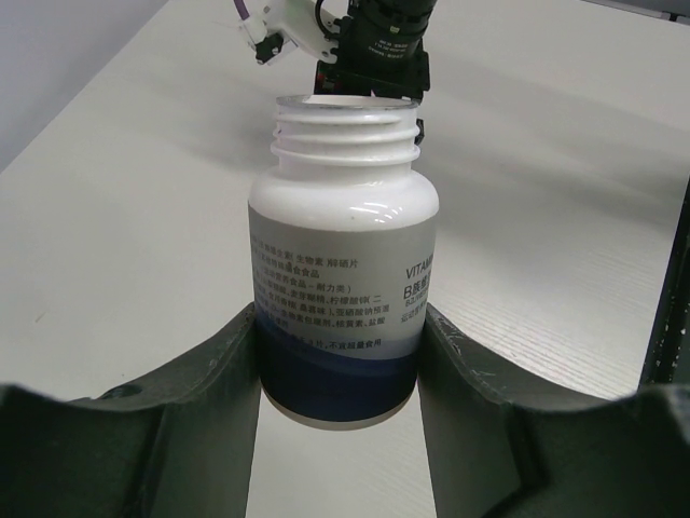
Given the spot at x=99, y=30 and the spot at x=177, y=244, the farther one from the lens is the spot at x=99, y=30.
Measured from the camera, the spot at x=267, y=87 is 51.6 centimetres away.
The spot at x=480, y=53 has a depth from the camera of 51.5 centimetres.
The distance separating the spot at x=267, y=87 and the spot at x=628, y=310 is roughly 45.8 centimetres.
Comparing the spot at x=673, y=253 with the spot at x=455, y=462, the object at greater depth is the spot at x=673, y=253.
